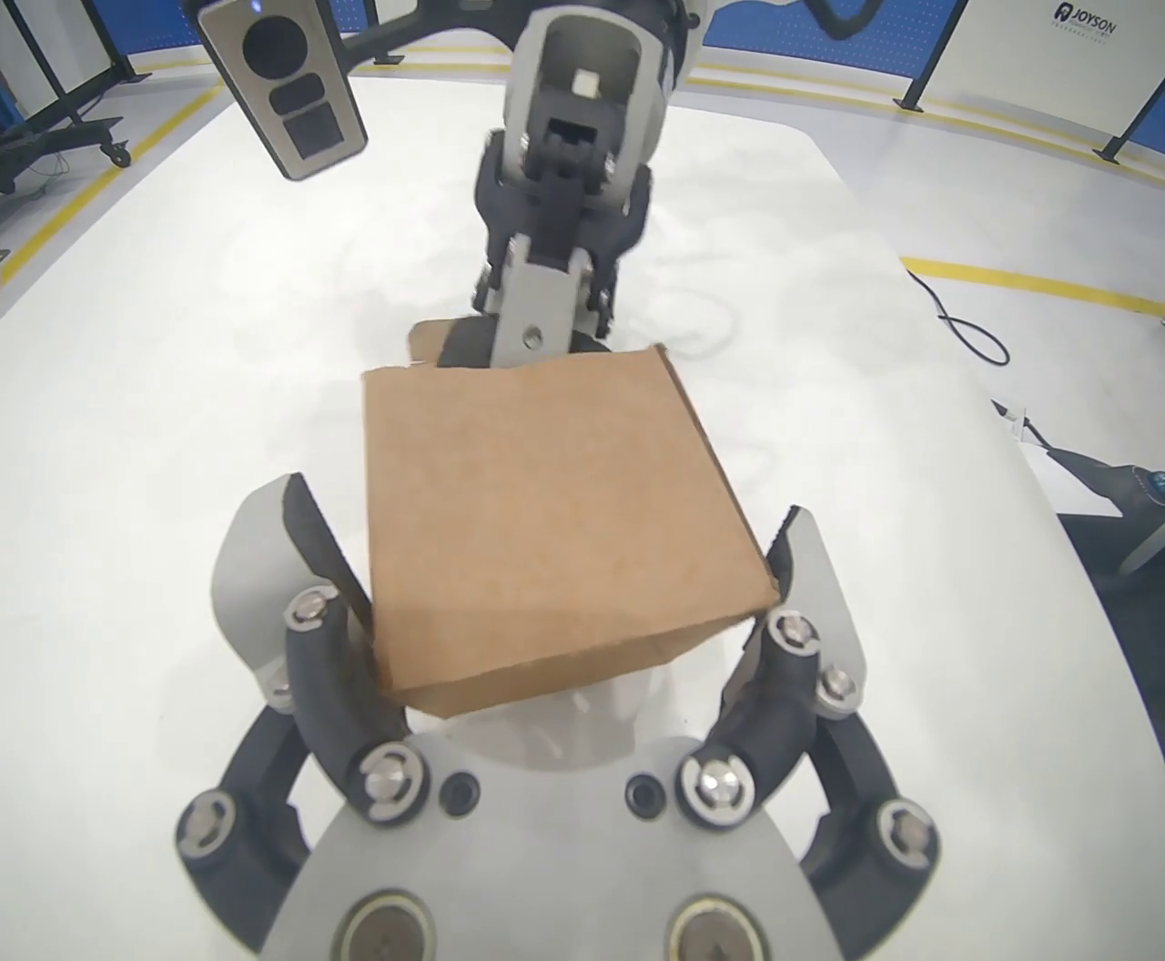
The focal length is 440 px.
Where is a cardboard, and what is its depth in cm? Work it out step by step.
Pixel: (560, 531)
Edge pixels: (369, 545), (743, 518)
Size in the image = sqrt((743 - 369)^2 + (545 - 518)^2) = 375 px
Physical size: about 8.3 cm
Distance = focal length * physical size / size in the image = 440 * 8.3 / 375 = 9.7 cm
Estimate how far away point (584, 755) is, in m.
0.140
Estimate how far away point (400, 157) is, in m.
0.343
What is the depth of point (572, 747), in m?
0.141
